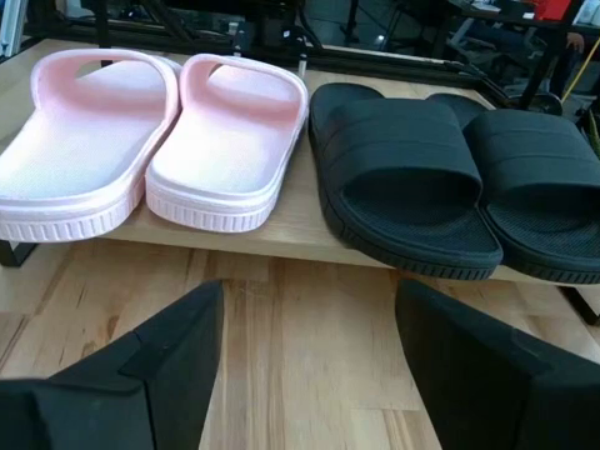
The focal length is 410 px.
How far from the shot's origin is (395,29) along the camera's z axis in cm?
347.4

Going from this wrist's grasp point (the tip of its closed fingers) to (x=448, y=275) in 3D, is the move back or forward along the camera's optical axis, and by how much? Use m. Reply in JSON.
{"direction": "forward", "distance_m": 0.112}

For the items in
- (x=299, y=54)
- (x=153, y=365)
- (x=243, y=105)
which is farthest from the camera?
(x=299, y=54)

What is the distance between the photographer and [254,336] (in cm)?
24.4

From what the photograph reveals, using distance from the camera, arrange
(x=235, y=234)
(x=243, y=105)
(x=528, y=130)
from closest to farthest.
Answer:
(x=235, y=234) < (x=528, y=130) < (x=243, y=105)

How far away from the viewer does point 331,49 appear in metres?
0.74

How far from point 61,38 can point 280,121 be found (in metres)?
0.54

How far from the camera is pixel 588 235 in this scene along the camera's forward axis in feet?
0.82

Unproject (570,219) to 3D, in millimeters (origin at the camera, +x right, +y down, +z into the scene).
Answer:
(167, -3, 259)

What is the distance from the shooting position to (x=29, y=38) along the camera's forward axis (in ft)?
2.01

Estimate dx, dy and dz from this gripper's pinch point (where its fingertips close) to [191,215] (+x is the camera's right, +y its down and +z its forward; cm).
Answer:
(-6.3, -2.4, 10.8)

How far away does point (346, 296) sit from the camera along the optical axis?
0.929 feet

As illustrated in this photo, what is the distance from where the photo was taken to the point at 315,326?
25.8 cm

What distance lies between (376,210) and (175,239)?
11.9cm

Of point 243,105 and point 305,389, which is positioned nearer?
point 305,389

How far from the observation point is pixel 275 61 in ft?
2.22

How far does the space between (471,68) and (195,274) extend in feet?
2.35

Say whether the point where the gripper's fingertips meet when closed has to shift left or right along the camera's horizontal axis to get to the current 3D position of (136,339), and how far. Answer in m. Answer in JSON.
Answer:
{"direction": "left", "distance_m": 0.033}

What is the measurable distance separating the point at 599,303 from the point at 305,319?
0.21 metres

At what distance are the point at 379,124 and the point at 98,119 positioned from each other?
196 millimetres

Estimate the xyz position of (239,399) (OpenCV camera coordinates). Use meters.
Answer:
(-0.032, 0.092, 0.211)

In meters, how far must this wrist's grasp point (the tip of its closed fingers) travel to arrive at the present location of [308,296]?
0.17

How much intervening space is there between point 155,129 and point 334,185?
0.13m

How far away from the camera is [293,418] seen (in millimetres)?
208

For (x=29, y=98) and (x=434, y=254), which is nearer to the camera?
(x=434, y=254)

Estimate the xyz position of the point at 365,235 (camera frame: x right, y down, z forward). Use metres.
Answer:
(0.036, 0.006, 0.230)

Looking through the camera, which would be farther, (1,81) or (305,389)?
(1,81)
